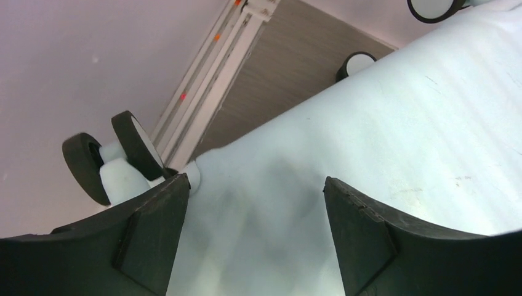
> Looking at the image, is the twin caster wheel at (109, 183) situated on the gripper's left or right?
left
